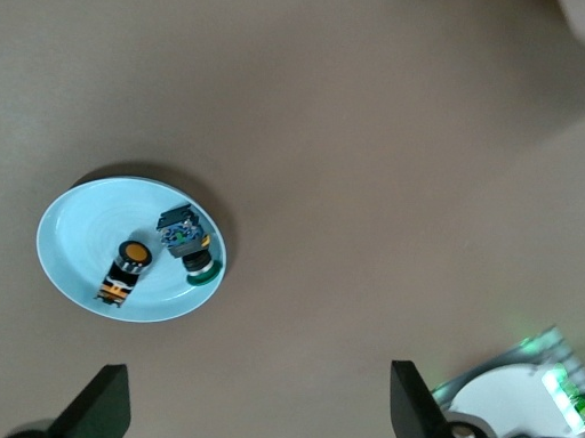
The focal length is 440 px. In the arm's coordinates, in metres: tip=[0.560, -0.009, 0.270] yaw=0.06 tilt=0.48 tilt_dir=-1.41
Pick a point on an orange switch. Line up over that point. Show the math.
Orange switch: pixel (125, 269)
Spot straight below the gripper: (260, 110)
Offset right in the picture ~ -0.141 m
Offset up in the picture ~ -0.144 m
Picture right, in the arm's axes = (cos(yaw), sin(yaw)) = (cos(0.06), sin(0.06)) = (0.998, 0.060)
Picture up, in the arm's axes = (-sin(yaw), cos(yaw)) = (-0.060, 0.998)
Move = offset right * picture right + offset up * picture up = -0.141 * (0.998, 0.060) + (-0.144) * (-0.060, 0.998) = (-0.132, -0.152) m
New position = tip + move = (0.560, -0.009) + (-0.132, -0.152) = (0.428, -0.161) m
Distance to move = sqrt((-0.132)**2 + (-0.152)**2) = 0.201 m
Lined up before moving (within 0.02 m)? 0.201 >= 0.02, so no
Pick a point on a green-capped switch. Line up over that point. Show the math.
Green-capped switch: pixel (191, 248)
Spot straight below the gripper: (260, 110)
Offset right in the picture ~ -0.075 m
Offset up in the picture ~ -0.127 m
Picture right, in the arm's axes = (cos(yaw), sin(yaw)) = (cos(0.06), sin(0.06)) = (0.998, 0.060)
Picture up, in the arm's axes = (-sin(yaw), cos(yaw)) = (-0.060, 0.998)
Move = offset right * picture right + offset up * picture up = -0.075 * (0.998, 0.060) + (-0.127) * (-0.060, 0.998) = (-0.067, -0.131) m
New position = tip + move = (0.560, -0.009) + (-0.067, -0.131) = (0.493, -0.140) m
Distance to move = sqrt((-0.067)**2 + (-0.131)**2) = 0.147 m
Lined up before moving (within 0.02 m)? 0.147 >= 0.02, so no
